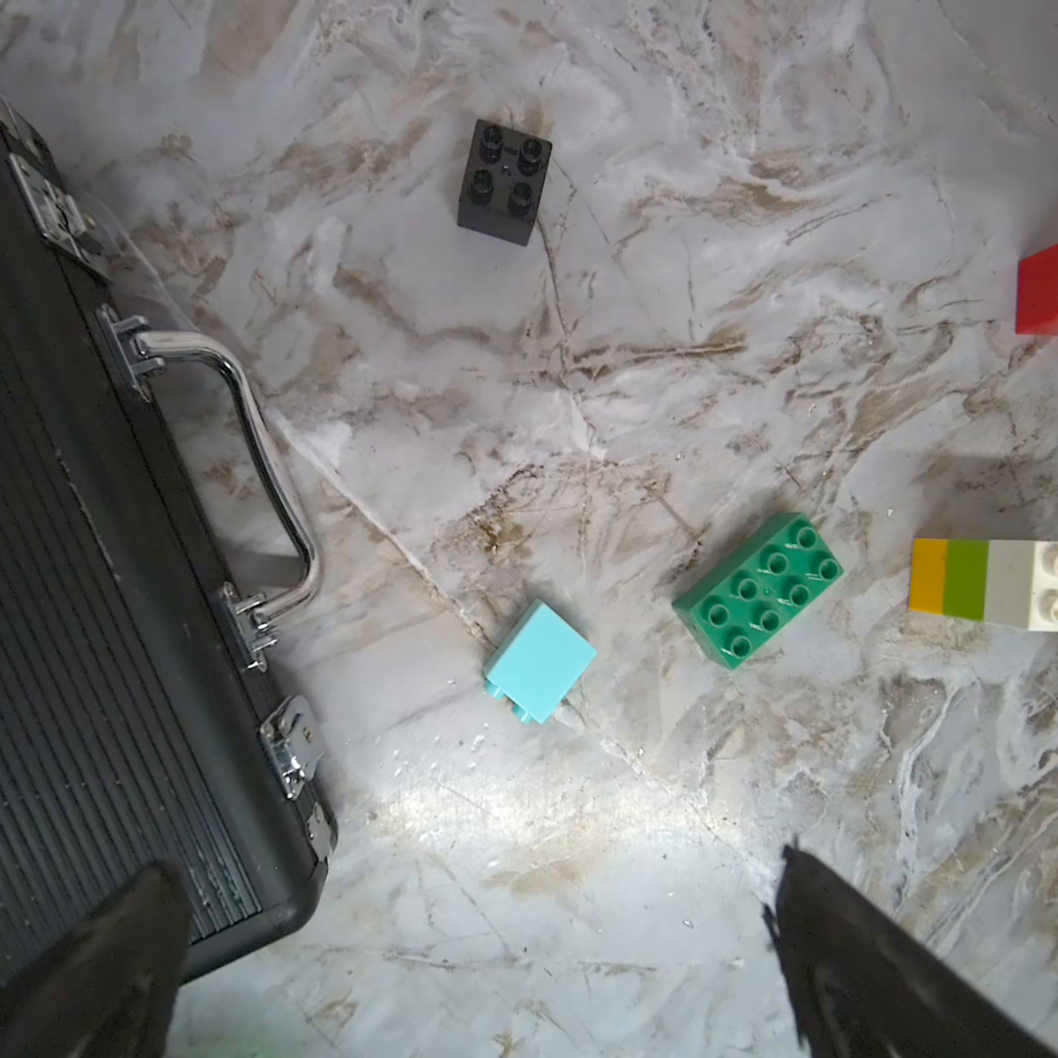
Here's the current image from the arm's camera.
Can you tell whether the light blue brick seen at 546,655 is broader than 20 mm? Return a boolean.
True
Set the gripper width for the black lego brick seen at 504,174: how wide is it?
Approximately 32 mm
